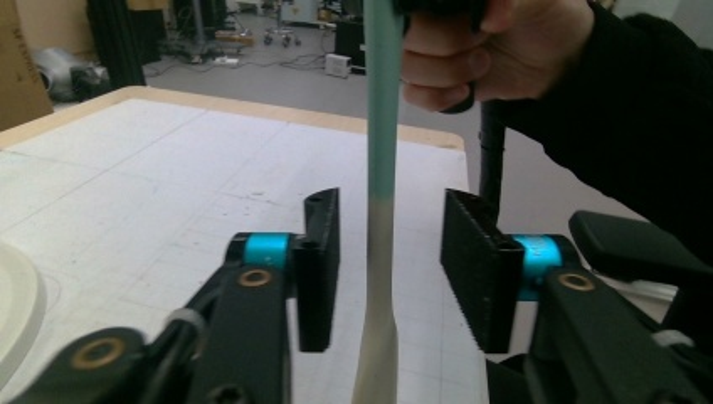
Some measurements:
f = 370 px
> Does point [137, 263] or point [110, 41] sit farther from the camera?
point [110, 41]
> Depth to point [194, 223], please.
It's roughly 0.315 m from the lens.
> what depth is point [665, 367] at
0.051 m.
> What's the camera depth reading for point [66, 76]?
1.960 m, roughly.
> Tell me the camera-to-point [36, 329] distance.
Point [36, 329] sits about 0.216 m away.
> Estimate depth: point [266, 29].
Maybe 3.795 m.
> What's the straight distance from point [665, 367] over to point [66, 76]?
Estimated: 2.598 m.
